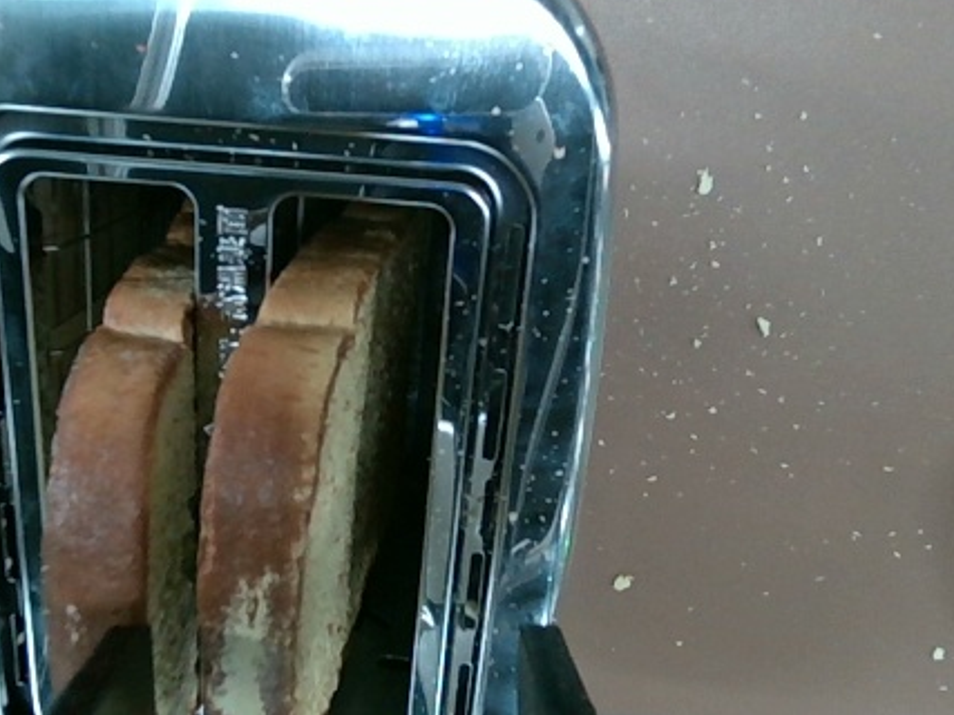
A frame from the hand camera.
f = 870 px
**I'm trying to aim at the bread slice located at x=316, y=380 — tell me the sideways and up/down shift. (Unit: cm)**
left by 0.2 centimetres and up by 5.5 centimetres

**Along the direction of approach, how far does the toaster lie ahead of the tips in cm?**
around 0.7 centimetres

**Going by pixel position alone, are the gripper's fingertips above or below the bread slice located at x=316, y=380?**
below

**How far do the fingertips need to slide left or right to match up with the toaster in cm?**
left by 1.7 centimetres

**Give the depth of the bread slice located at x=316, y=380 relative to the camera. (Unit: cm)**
around 14.9 centimetres

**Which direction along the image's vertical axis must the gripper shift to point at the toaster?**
up

